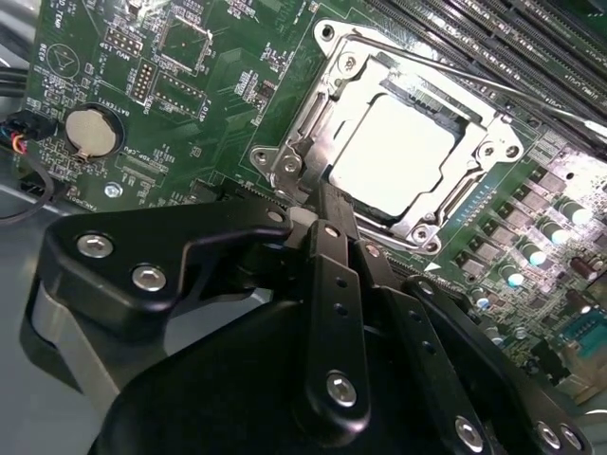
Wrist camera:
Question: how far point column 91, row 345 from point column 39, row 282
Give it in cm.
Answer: Somewhere around 1.7 centimetres.

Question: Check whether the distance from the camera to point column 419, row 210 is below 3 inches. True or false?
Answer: false

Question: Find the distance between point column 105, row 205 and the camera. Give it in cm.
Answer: 17.7 centimetres from the camera.

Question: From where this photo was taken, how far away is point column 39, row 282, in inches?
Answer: 2.8 inches or so.

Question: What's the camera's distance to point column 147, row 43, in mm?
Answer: Its depth is about 144 millimetres.

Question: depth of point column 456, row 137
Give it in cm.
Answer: That's 15.6 centimetres.

